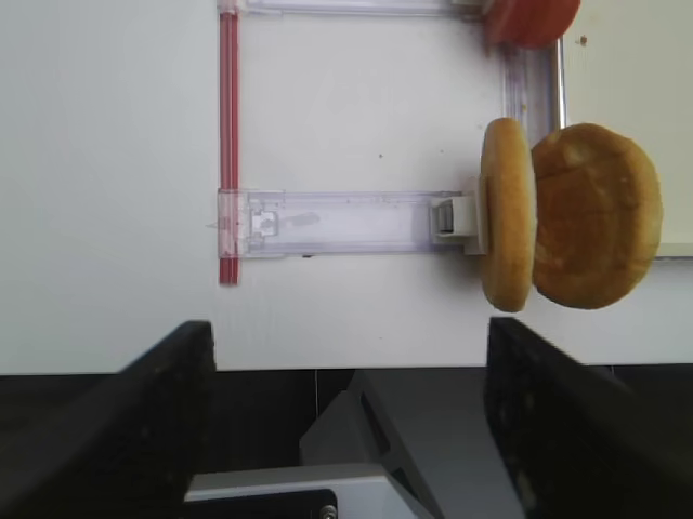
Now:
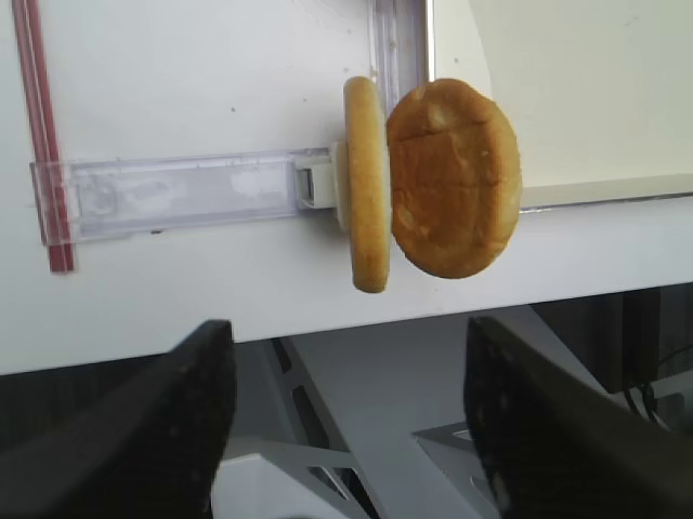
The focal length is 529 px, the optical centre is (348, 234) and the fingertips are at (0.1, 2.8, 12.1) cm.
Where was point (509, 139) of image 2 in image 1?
[647, 168]
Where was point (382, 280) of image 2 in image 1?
[524, 292]
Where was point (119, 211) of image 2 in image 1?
[279, 234]
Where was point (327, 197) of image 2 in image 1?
[467, 224]
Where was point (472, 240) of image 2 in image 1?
[612, 263]
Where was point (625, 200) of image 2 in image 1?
out of view
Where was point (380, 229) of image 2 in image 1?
[526, 237]
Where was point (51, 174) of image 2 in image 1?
[231, 200]
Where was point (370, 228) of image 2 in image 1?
[517, 236]
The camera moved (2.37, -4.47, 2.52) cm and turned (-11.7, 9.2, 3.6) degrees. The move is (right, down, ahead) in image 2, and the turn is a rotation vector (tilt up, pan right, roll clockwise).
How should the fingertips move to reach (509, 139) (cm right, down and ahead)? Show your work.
Match in image 1: (647, 168)
Lens distortion: small
Without the rotation = (647, 168) rotated by (11.7, -9.2, -3.6) degrees = (547, 47)
Shift in y = 47 - 139 = -92 px
Pixels from centre = 47 - 234 = -187 px
Depth = (focal length × move down - pixels from centre × move ahead) / shift = (529 × (-4.47) - (-187) × 2.52) / (-92) = (-2364.63 - (-471.24)) / (-92) = -1893.39 / (-92) = 20.6 cm
Right of the camera = (x - centre x) × depth / focal length = (509 - 348) × 20.6 / 529 = 6.3 cm
Down from the camera = (y - centre y) × depth / focal length = (139 - 234) × 20.6 / 529 = -3.7 cm
Offset = (right, down, depth) - fingertips = (6.3, -3.7, 20.6) - (0.1, 2.8, 12.1) = (6.2, -6.5, 8.5) cm
Would closing now pinch that exact spot? no
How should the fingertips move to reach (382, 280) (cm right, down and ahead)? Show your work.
Match in image 1: (524, 292)
Lens distortion: small
Without the rotation = (524, 292) rotated by (11.7, -9.2, -3.6) degrees = (433, 175)
Shift in y = 175 - 280 = -105 px
Pixels from centre = 175 - 234 = -59 px
Depth = (focal length × move down - pixels from centre × move ahead) / shift = (529 × (-4.47) - (-59) × 2.52) / (-105) = (-2364.63 - (-148.68)) / (-105) = -2215.95 / (-105) = 21.1 cm
Right of the camera = (x - centre x) × depth / focal length = (382 - 348) × 21.1 / 529 = 1.4 cm
Down from the camera = (y - centre y) × depth / focal length = (280 - 234) × 21.1 / 529 = 1.8 cm
Offset = (right, down, depth) - fingertips = (1.4, 1.8, 21.1) - (0.1, 2.8, 12.1) = (1.3, -1.0, 9.0) cm
Would closing now pinch that exact spot? no
